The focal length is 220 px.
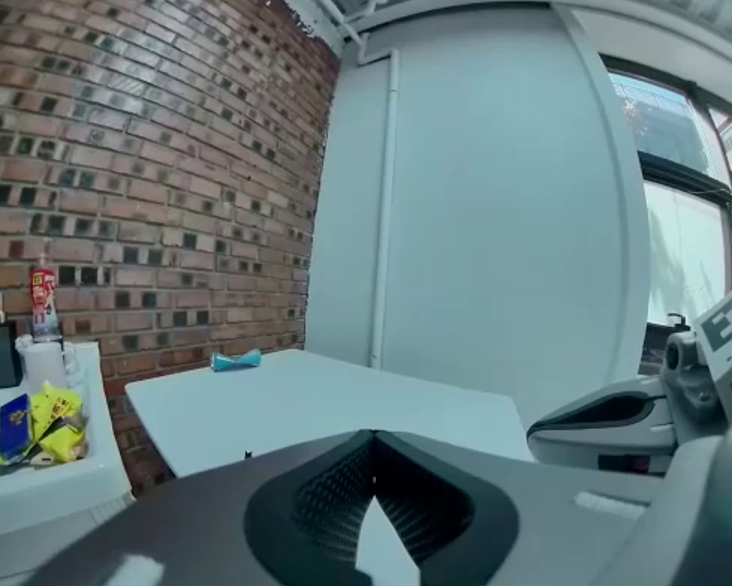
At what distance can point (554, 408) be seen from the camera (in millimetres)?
601

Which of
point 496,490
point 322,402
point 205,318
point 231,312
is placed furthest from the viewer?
point 231,312

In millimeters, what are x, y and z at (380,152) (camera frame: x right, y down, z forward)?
(66, -656, 974)

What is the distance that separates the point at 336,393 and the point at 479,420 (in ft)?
1.09

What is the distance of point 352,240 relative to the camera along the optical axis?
101.4cm

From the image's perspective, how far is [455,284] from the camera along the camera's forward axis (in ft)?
2.63

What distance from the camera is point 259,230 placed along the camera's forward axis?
2.788 feet

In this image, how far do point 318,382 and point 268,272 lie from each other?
1.810 ft

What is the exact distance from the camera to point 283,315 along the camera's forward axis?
989mm

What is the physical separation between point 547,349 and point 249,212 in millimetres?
1197

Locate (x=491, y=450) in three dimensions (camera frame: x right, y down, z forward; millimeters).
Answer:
(214, 262, 295)

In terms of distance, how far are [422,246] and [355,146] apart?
2.109 feet

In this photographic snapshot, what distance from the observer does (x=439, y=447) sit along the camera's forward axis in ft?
0.24

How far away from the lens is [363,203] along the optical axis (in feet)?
3.29

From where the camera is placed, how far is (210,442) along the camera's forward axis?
10.18 inches

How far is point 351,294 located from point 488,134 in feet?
2.94

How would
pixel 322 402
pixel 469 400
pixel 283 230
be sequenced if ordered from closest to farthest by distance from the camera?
pixel 322 402, pixel 469 400, pixel 283 230

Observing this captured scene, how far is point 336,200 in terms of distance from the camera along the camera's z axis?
107.3cm

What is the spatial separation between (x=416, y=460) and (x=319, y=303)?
1044 millimetres

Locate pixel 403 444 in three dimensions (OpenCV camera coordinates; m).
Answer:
(0.015, 0.060, 0.077)

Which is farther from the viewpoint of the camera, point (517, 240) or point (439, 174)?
point (439, 174)

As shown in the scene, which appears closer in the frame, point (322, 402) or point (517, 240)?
point (322, 402)

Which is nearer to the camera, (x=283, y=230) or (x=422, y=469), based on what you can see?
(x=422, y=469)
